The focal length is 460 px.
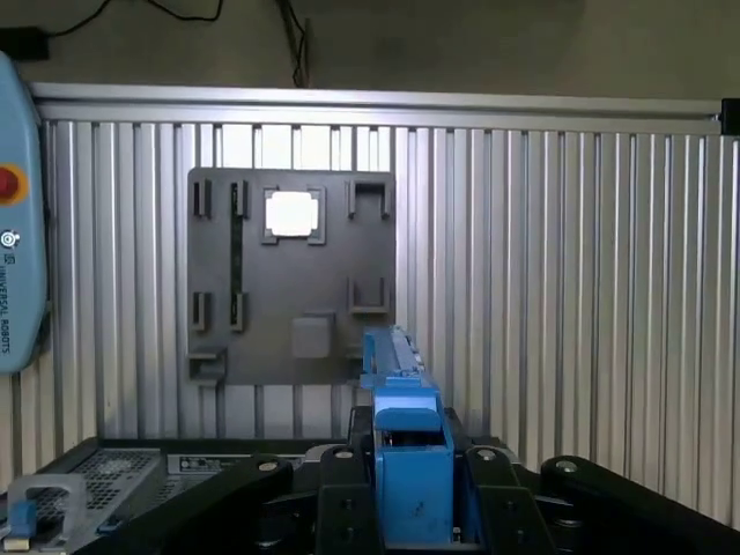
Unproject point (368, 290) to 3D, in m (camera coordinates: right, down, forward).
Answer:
(-0.001, 0.008, 0.462)

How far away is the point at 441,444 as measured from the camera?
0.118m

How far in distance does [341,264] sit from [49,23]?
4.406 ft

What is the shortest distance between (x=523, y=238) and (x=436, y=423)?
0.399m

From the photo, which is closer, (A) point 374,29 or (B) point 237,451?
(B) point 237,451

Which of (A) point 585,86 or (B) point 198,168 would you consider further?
(A) point 585,86

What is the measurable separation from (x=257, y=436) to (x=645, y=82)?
1.496 metres

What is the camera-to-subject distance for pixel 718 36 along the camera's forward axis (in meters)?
1.372

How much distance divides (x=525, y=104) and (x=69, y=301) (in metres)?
0.506

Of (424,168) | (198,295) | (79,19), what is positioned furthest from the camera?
(79,19)

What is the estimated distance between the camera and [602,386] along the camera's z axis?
0.485 meters

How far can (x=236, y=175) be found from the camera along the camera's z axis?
449 millimetres

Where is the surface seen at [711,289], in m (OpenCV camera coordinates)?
(0.376, 0.008, 0.494)

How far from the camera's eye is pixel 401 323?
470 mm

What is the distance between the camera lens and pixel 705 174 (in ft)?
1.625

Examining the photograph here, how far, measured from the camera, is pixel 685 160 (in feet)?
1.621

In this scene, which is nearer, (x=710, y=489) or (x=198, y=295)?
(x=198, y=295)

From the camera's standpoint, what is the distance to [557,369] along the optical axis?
486mm

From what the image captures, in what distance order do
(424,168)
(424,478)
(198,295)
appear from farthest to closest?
(424,168)
(198,295)
(424,478)

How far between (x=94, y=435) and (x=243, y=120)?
1.137 ft

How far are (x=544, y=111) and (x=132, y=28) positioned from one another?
125.7 centimetres

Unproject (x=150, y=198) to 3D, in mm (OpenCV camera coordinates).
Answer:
(-218, -84, 451)

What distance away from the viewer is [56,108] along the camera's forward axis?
1.457ft
